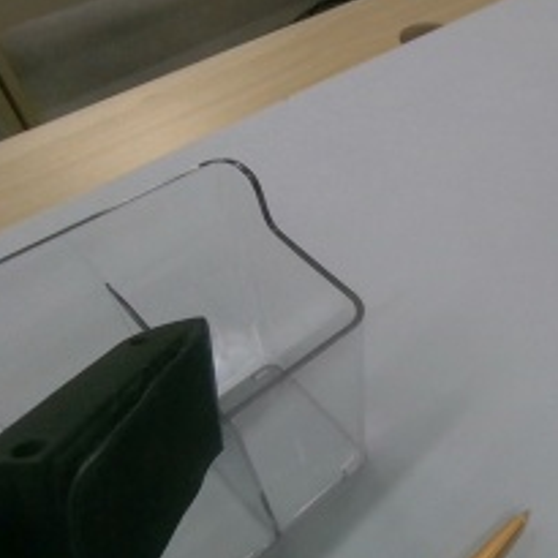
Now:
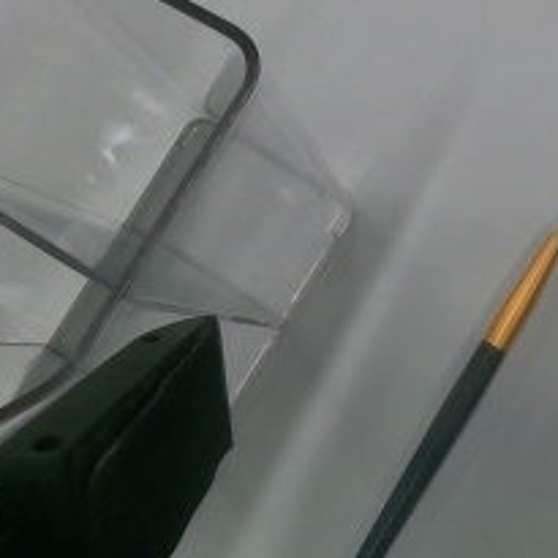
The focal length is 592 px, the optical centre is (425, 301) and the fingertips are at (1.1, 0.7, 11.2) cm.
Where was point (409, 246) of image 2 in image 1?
[399, 497]
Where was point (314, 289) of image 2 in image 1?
[314, 512]
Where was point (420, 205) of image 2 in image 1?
[415, 469]
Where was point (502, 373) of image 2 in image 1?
out of view
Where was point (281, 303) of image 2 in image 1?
[285, 515]
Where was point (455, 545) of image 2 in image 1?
out of view
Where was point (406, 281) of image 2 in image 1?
[391, 523]
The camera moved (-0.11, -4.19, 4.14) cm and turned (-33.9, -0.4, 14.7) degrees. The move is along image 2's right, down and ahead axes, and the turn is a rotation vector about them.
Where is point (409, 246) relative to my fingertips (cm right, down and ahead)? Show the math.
Match in image 1: (399, 497)
Lens distortion: small
Without the rotation = (399, 497) rotated by (33.9, 0.4, -14.7) degrees = (408, 140)
Parallax in y = 140 - 246 = -106 px
Pixels from centre = 140 - 301 = -161 px
Depth = (focal length × move down - pixels from centre × move ahead) / parallax = (592 × (-4.19) - (-161) × 4.14) / (-106) = (-2480.48 - (-666.54)) / (-106) = -1813.94 / (-106) = 17.1 cm
Right of the camera = (x - centre x) × depth / focal length = (409 - 425) × 17.1 / 592 = -0.5 cm
Down from the camera = (y - centre y) × depth / focal length = (246 - 301) × 17.1 / 592 = -1.6 cm
From the fingertips = (right, down, depth) - fingertips = (-0.5, -1.6, 17.1) - (1.1, 0.7, 11.2) = (-1.6, -2.3, 5.9) cm
If I closed now, would that point be between the fingertips? no
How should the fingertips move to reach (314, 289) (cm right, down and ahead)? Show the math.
Match in image 1: (314, 512)
Lens distortion: small
Without the rotation = (314, 512) rotated by (33.9, 0.4, -14.7) degrees = (333, 174)
Parallax in y = 174 - 289 = -115 px
Pixels from centre = 174 - 301 = -127 px
Depth = (focal length × move down - pixels from centre × move ahead) / parallax = (592 × (-4.19) - (-127) × 4.14) / (-115) = (-2480.48 - (-525.78)) / (-115) = -1954.7 / (-115) = 17.0 cm
Right of the camera = (x - centre x) × depth / focal length = (314 - 425) × 17.0 / 592 = -3.2 cm
Down from the camera = (y - centre y) × depth / focal length = (289 - 301) × 17.0 / 592 = -0.3 cm
From the fingertips = (right, down, depth) - fingertips = (-3.2, -0.3, 17.0) - (1.1, 0.7, 11.2) = (-4.3, -1.0, 5.8) cm
If I closed now, would that point be between the fingertips? no
